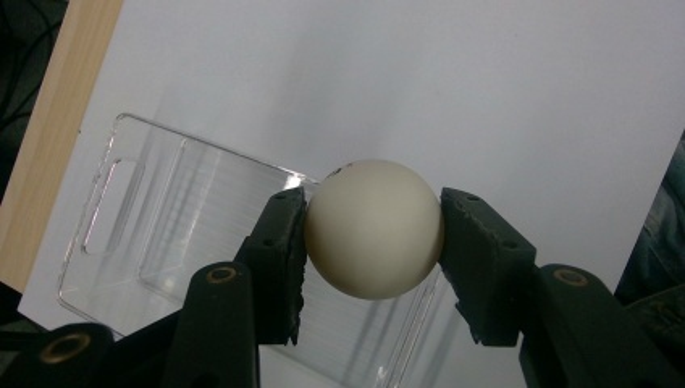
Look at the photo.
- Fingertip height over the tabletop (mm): 184
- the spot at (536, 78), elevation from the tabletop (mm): 0
